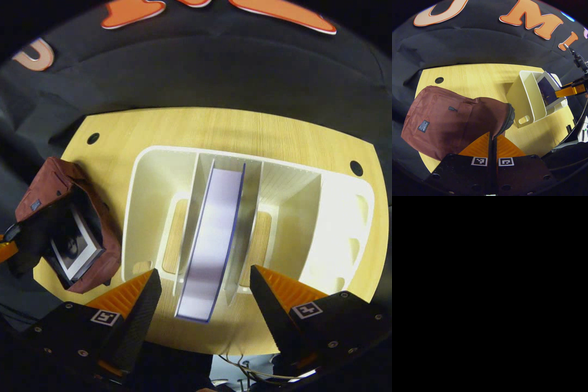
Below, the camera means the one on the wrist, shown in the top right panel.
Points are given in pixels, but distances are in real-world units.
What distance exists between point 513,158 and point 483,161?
28 mm

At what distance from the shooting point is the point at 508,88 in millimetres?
546

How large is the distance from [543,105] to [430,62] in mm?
696

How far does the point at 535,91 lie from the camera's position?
0.380m

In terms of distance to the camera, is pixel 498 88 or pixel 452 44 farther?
pixel 498 88

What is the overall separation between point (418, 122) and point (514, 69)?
75.9cm

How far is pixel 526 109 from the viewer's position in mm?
341

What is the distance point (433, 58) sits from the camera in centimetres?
39.8

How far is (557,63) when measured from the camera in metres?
0.691

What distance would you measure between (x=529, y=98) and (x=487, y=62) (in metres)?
0.410

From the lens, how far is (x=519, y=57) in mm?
594

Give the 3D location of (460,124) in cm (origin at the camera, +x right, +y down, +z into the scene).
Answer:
(-11.4, 11.6, 30.6)

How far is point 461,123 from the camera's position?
309 mm

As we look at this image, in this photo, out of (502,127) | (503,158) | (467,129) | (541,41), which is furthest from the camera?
(541,41)

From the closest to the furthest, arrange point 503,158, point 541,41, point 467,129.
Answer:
point 503,158 < point 467,129 < point 541,41

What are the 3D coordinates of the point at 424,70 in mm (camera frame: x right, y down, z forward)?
(-471, -225, 467)

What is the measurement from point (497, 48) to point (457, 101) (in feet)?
1.361

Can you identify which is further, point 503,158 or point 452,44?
point 452,44

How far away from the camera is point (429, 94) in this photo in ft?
0.970

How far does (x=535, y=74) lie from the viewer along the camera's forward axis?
408 millimetres

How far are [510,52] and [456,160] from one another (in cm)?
63.9

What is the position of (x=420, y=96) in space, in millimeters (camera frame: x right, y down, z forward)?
(-290, -10, 280)

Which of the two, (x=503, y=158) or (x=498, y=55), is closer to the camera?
(x=503, y=158)
